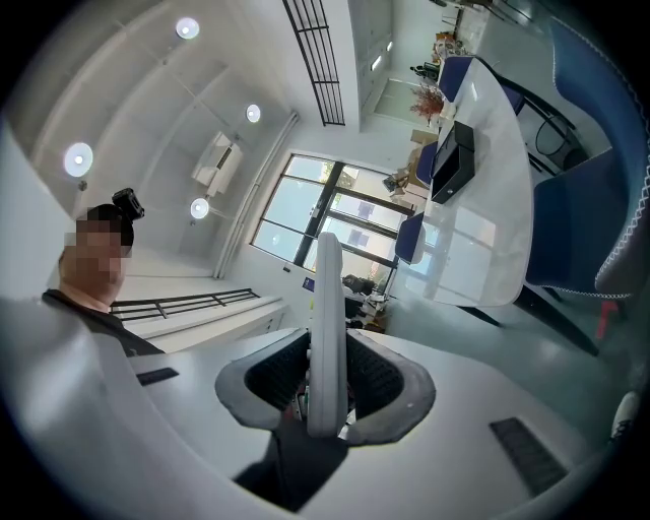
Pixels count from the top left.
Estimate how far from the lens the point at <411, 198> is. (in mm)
3244 millimeters or so.
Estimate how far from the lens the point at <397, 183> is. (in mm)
3262 millimeters or so.
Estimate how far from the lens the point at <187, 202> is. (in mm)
3090 millimeters or so.
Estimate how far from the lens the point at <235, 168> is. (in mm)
3761 millimeters or so.
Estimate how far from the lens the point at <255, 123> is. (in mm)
3704 millimeters or so.
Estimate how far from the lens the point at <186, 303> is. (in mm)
2288 millimeters or so.
